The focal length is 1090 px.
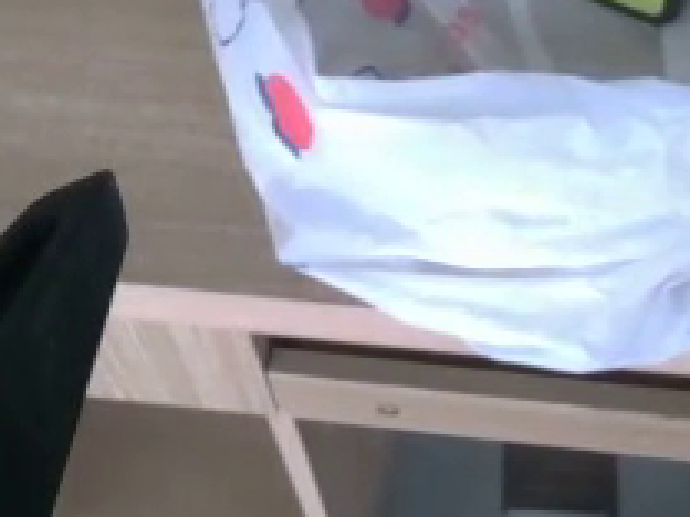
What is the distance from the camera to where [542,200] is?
1.134 ft

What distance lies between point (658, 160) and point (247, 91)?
139 millimetres

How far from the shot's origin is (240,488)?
1.01 meters

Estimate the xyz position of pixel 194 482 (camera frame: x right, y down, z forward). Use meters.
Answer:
(-0.134, 0.205, 1.012)

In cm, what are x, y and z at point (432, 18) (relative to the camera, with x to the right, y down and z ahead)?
(3.9, -10.3, 46.9)

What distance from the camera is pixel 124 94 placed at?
1.574ft

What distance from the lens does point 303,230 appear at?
1.284ft

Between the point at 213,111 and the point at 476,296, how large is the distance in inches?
6.38

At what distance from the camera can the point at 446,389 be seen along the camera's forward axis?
503 mm

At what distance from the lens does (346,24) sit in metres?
0.49

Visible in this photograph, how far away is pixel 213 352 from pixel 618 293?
0.21m

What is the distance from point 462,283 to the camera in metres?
0.37

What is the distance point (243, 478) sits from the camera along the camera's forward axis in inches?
39.77

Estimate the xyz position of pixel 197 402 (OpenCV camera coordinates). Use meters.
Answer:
(-0.072, 0.073, 0.560)

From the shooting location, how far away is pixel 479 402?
1.664 feet
